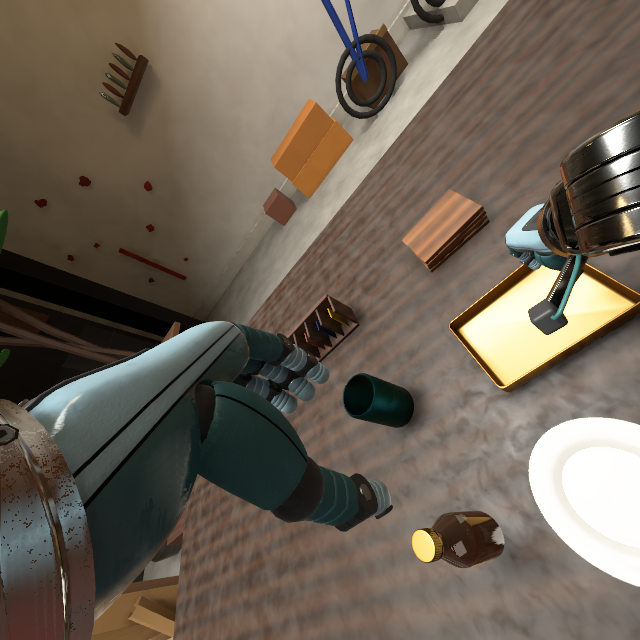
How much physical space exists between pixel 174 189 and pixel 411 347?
12.958 feet

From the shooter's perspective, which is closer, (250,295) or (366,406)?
(366,406)

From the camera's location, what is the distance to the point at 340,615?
55.8 cm

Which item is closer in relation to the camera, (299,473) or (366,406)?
(299,473)

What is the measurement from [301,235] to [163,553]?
338.6 cm

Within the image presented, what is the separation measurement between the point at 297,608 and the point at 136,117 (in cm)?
417.5

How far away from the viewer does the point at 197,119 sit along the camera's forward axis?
10.370ft

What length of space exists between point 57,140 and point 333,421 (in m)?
4.23

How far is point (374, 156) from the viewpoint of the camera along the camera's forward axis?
8.673 ft

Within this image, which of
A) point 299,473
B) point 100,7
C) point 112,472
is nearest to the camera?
point 112,472

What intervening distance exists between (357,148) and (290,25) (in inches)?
53.74

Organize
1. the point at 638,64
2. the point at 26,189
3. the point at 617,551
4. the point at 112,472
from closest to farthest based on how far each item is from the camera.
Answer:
1. the point at 112,472
2. the point at 617,551
3. the point at 638,64
4. the point at 26,189

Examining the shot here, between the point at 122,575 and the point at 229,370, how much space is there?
5.4cm

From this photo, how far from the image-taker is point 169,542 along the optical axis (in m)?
2.44

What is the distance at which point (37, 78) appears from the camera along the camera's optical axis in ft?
8.80

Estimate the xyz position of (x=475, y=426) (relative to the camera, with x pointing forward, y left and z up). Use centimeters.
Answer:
(50.1, -27.7, -18.9)

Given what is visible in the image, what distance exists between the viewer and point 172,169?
11.212 ft

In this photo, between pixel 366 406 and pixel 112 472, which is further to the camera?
pixel 366 406

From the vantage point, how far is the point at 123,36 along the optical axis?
263.4 centimetres

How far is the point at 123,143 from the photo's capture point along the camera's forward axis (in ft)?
10.33

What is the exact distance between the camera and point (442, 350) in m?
0.60

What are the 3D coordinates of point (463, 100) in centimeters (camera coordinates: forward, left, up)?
(83.2, -42.4, 64.8)

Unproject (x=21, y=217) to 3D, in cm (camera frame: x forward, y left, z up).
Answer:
(338.0, 358.1, 123.0)
